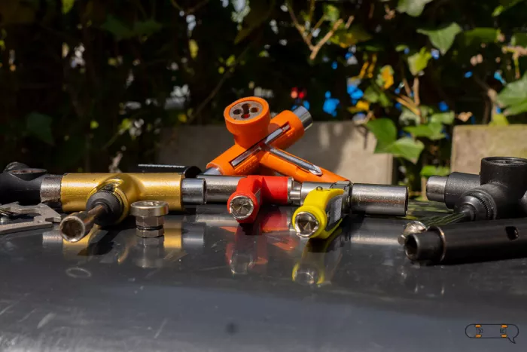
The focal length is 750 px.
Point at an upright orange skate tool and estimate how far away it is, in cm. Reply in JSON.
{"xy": [266, 143], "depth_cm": 57.7}
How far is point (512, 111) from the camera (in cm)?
77.9
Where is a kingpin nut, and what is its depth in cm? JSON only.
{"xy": [149, 217], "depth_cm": 43.5}
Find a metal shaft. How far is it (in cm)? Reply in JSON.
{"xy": [80, 223], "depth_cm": 39.9}
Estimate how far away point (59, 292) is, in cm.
36.8
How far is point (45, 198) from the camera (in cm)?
48.0
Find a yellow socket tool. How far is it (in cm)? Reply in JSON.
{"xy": [319, 213], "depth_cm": 41.4}
